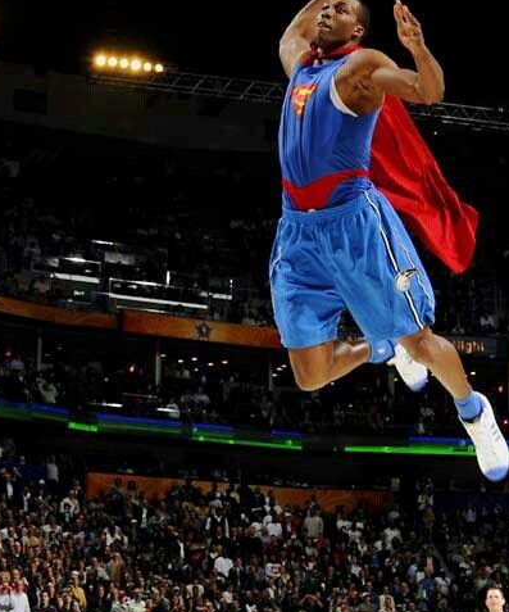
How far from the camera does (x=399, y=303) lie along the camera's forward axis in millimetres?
7678

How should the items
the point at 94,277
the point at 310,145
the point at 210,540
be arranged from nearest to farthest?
the point at 310,145 < the point at 210,540 < the point at 94,277

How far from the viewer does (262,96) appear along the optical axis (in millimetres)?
29794

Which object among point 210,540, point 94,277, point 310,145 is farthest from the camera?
point 94,277

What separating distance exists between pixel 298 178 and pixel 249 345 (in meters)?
28.5

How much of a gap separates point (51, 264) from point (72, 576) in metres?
12.6

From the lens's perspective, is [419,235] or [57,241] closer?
[419,235]

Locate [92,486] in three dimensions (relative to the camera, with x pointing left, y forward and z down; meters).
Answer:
(3.81, 32.62, 4.26)

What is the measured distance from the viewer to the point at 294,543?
30098 mm

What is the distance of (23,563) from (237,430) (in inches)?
463

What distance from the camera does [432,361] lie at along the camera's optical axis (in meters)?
7.81

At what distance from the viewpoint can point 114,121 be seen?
123 ft

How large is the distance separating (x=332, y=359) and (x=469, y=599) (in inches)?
870

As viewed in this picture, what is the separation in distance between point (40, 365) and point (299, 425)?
22.1 feet

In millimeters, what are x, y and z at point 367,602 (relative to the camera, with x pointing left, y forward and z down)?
(-2246, 27521, 5892)

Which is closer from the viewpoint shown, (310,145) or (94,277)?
(310,145)

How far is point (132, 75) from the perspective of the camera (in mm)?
30495

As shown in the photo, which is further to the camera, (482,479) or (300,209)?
(482,479)

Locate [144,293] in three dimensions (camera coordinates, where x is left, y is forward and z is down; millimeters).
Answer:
(2828, 35370, -330)

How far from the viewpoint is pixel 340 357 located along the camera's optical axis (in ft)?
26.6

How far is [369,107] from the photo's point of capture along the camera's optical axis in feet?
24.6

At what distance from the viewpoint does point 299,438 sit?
115 ft

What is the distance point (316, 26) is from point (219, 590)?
19.7 m
